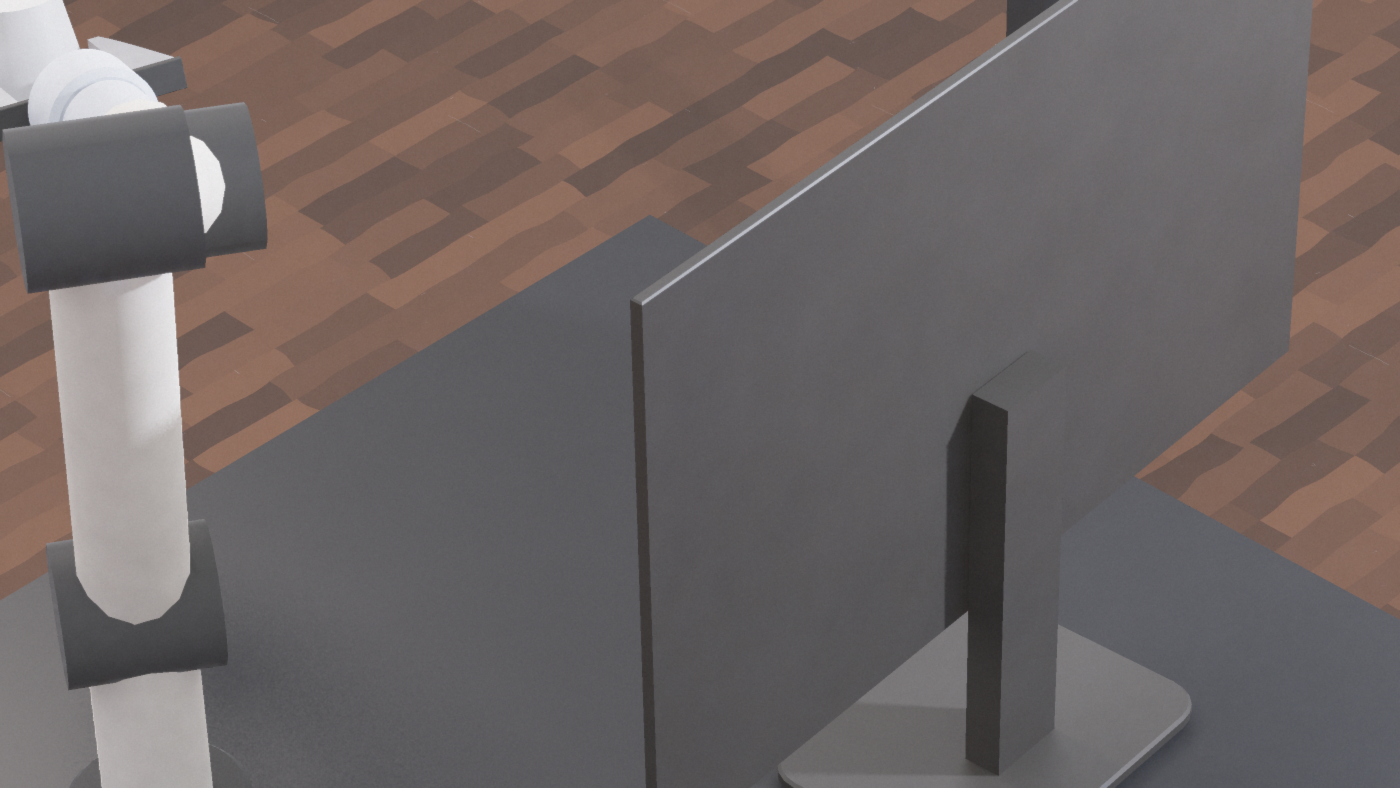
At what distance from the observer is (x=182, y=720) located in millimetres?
2741

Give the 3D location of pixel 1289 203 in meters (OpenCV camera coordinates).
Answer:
(0.358, -0.116, 2.913)

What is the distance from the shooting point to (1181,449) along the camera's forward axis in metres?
4.112

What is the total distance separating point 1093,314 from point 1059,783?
284 mm

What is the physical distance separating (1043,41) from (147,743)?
2.133ft

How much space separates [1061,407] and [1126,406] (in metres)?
0.129

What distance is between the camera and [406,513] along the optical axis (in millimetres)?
3070

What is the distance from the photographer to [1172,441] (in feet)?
9.554

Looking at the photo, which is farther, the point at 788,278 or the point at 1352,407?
the point at 1352,407

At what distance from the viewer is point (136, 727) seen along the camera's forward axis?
2.732m

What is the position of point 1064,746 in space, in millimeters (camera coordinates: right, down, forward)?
(217, 210, 2862)

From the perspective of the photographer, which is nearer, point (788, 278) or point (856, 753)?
point (788, 278)

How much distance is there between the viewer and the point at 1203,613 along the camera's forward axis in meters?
2.975

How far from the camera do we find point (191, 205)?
2.398 meters

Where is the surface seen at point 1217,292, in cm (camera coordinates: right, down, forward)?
(31.1, -6.1, 288.3)

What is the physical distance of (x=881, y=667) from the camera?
2.734 m

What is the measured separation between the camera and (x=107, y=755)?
2.758 m

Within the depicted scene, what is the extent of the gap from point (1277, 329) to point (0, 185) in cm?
181.7

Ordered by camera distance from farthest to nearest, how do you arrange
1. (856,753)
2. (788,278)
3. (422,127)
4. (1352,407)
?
(422,127) → (1352,407) → (856,753) → (788,278)

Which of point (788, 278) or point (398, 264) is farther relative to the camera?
point (398, 264)

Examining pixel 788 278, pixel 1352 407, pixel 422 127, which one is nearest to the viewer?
pixel 788 278

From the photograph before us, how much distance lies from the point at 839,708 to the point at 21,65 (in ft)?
2.141

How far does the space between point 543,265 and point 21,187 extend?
1.976 meters
